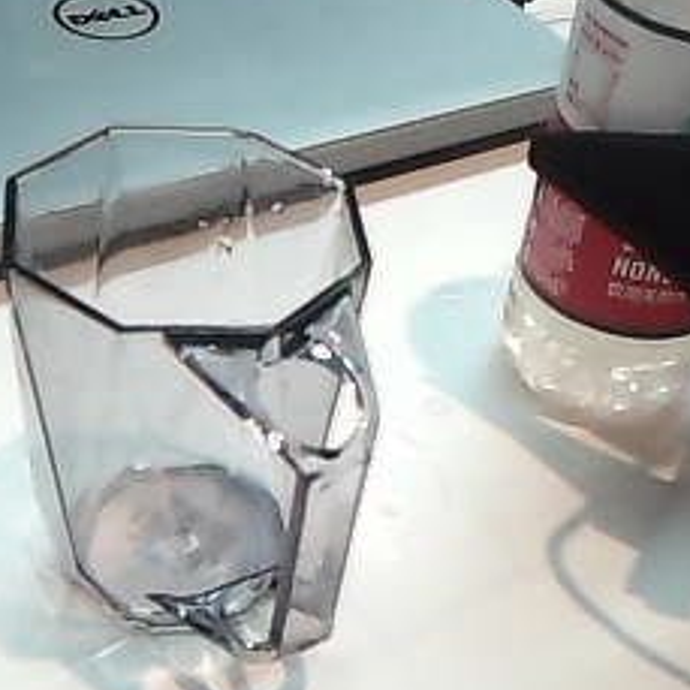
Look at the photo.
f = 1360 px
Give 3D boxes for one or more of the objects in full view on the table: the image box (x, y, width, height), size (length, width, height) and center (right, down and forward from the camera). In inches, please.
- clear drinking glass: [6, 127, 371, 530], [3.7, 3.0, 4.1], [-1.1, 0.6, 12.8] in

